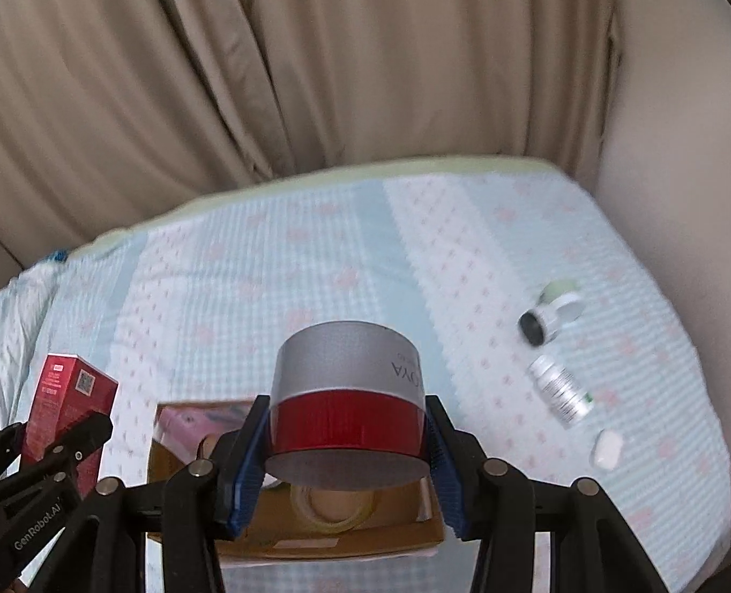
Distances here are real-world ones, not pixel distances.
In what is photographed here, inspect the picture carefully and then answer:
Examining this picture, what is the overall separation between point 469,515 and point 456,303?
0.44 metres

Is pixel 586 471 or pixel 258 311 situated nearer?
pixel 586 471

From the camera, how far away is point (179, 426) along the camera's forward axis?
0.34 meters

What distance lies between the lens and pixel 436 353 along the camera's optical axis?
44.0cm

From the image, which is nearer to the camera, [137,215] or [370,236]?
[370,236]

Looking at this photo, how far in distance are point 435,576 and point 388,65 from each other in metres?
0.90

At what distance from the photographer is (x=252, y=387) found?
0.43m

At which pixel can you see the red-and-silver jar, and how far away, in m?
[347, 382], 0.090 m

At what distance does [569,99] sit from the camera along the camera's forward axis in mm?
678

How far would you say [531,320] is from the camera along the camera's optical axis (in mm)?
422

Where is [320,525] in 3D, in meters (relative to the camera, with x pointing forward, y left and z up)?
(0.287, 0.045, -0.243)

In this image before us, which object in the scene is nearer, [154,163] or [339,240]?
[339,240]

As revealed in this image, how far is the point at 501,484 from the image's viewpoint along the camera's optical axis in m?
0.07

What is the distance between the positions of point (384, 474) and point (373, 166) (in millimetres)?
729

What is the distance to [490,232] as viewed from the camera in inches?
22.27

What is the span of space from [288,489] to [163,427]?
16.9 centimetres

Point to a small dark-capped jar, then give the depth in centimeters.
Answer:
(539, 324), 40.9 centimeters

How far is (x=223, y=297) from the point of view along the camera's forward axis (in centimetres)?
52.9

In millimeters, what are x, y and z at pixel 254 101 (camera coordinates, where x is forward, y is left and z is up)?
(665, 257, 477)

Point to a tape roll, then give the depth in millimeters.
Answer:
(333, 507), 304 millimeters

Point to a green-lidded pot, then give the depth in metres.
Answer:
(561, 295), 0.413 metres
